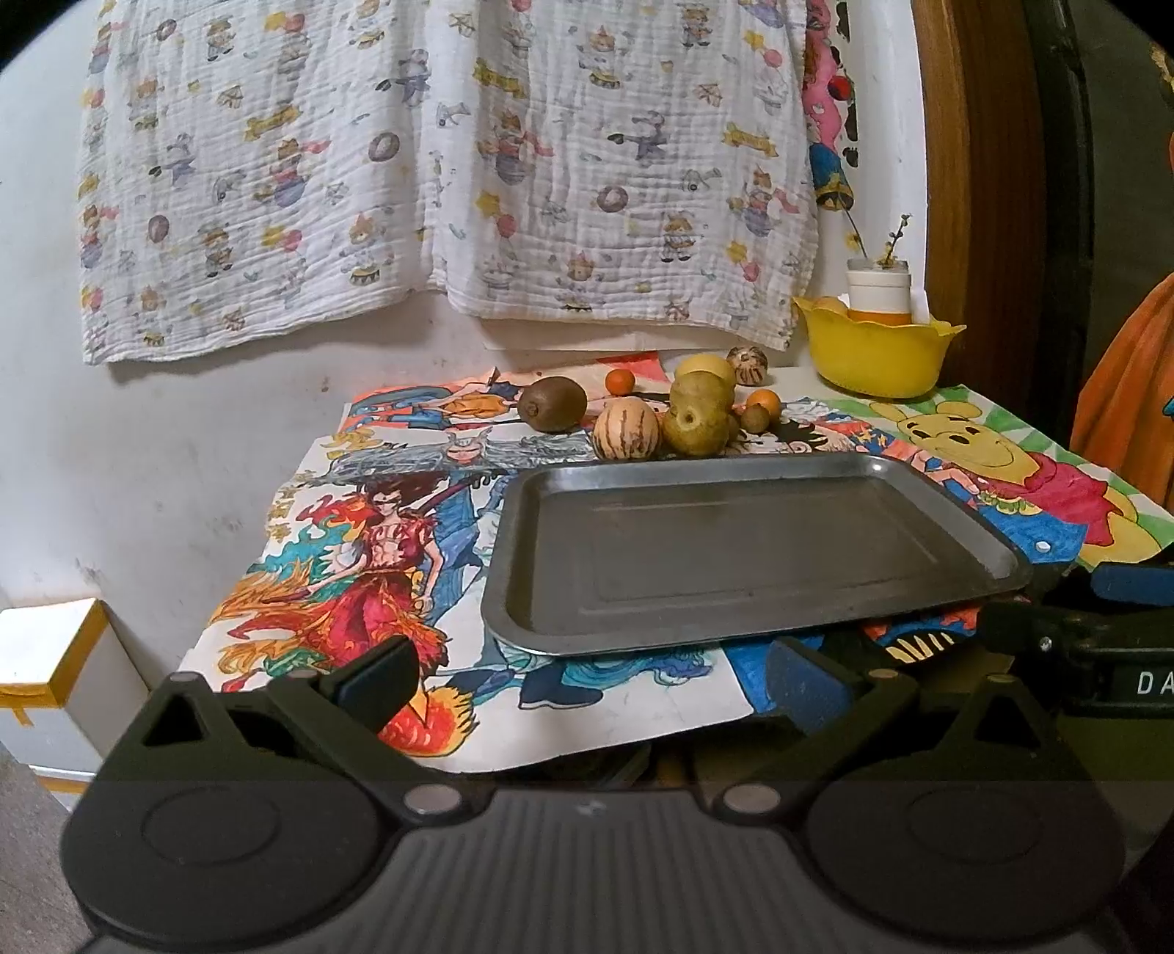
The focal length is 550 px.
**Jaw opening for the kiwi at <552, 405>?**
Roughly 63 mm

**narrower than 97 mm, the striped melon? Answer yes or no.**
Yes

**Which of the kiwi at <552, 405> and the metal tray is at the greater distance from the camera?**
The kiwi

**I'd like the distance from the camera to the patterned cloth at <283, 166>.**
Roughly 456 mm

